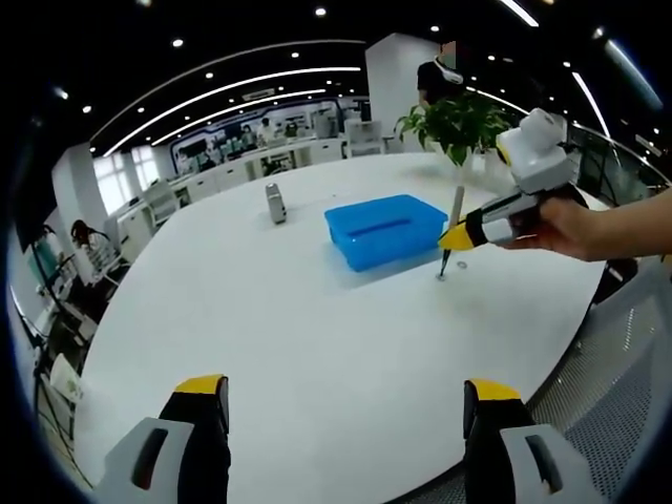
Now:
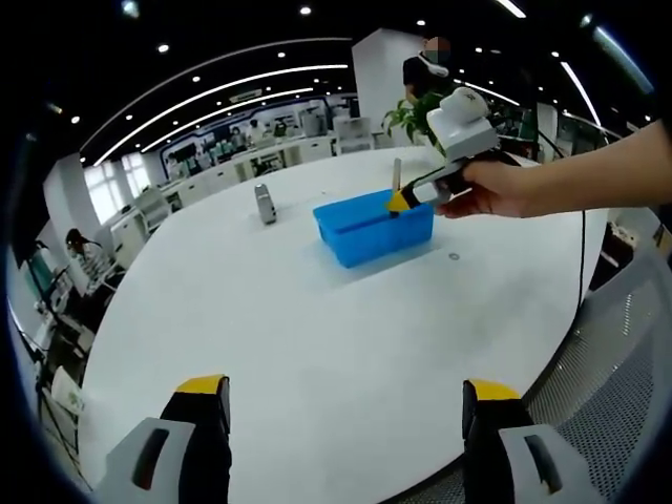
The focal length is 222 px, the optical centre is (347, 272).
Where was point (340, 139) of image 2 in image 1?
[351, 141]
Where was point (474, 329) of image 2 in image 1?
[479, 337]
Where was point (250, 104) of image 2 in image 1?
[262, 103]
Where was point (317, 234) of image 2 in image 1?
[328, 237]
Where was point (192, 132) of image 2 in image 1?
[203, 128]
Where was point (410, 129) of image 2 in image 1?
[421, 135]
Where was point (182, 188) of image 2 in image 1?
[191, 183]
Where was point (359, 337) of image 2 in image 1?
[366, 341]
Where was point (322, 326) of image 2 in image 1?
[330, 328]
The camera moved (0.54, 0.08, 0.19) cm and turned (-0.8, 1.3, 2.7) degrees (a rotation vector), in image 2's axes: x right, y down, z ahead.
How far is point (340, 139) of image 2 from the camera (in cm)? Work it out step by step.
Match in image 1: (351, 141)
Lens distortion: too large to triangulate
Estimated depth ≈ 243.1 cm
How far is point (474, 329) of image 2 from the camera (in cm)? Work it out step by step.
Match in image 1: (479, 337)
Lens distortion: too large to triangulate
Estimated depth ≈ 20.1 cm
